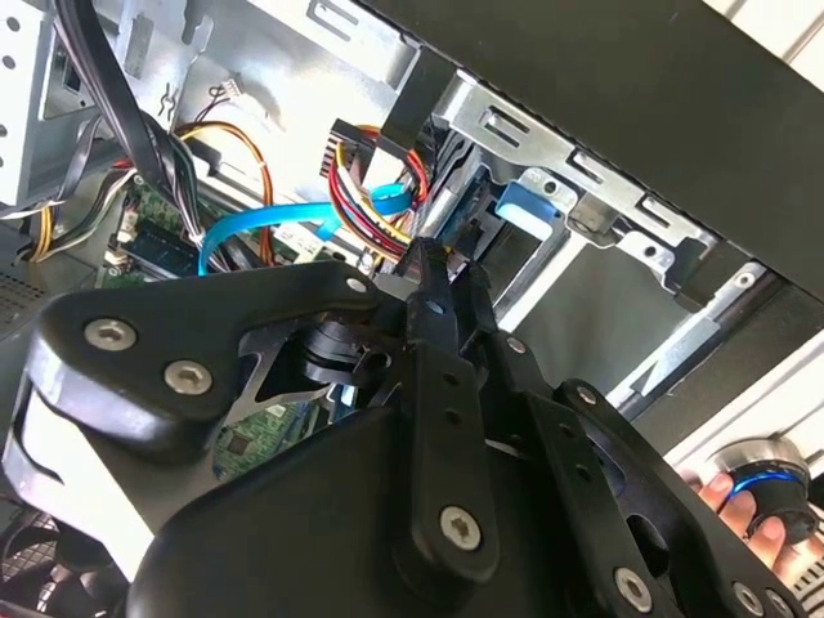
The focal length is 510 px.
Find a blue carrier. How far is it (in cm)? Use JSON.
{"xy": [528, 198], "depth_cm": 14.2}
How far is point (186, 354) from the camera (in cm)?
7.3
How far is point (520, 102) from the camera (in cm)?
11.6
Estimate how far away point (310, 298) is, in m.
0.100
